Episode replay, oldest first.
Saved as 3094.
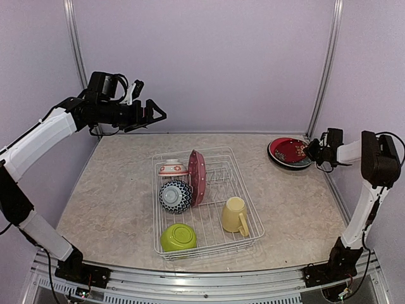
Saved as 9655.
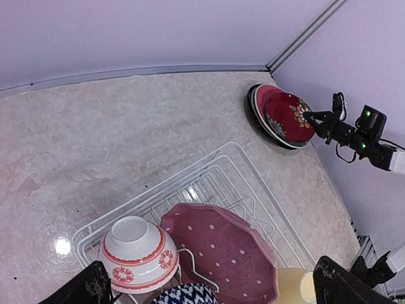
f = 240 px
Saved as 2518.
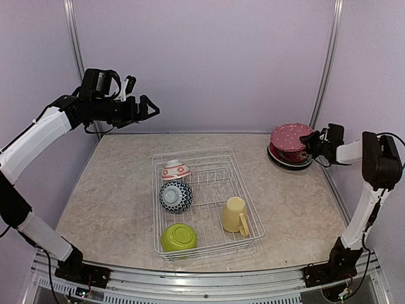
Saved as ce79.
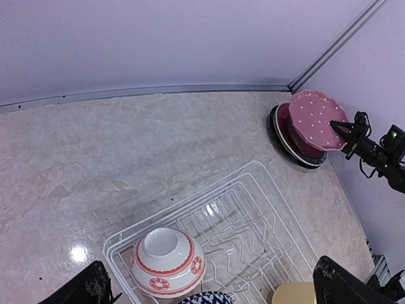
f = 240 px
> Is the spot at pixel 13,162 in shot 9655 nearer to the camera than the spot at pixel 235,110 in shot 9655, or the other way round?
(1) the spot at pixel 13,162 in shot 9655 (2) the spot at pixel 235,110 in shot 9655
1
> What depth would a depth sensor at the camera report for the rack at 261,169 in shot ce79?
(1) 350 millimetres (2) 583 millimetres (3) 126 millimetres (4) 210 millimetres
2
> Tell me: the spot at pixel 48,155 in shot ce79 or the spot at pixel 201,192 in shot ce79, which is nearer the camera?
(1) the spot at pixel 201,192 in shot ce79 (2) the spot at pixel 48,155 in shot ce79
2
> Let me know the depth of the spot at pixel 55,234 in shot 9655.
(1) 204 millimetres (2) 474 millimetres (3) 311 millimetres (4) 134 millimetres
3
